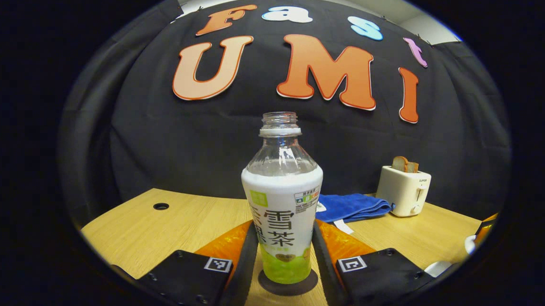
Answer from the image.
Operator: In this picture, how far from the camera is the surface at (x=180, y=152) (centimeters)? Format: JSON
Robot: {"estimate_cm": 46.4}
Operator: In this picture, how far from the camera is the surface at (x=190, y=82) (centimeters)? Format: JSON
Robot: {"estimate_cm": 43.2}
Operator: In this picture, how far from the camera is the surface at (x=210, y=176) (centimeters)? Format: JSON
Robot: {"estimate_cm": 48.7}
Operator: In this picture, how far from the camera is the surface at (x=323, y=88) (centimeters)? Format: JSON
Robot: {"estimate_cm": 43.2}
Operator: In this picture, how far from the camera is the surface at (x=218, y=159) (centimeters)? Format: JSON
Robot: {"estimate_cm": 47.5}
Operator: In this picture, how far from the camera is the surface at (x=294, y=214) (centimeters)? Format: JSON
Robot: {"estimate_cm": 8.9}
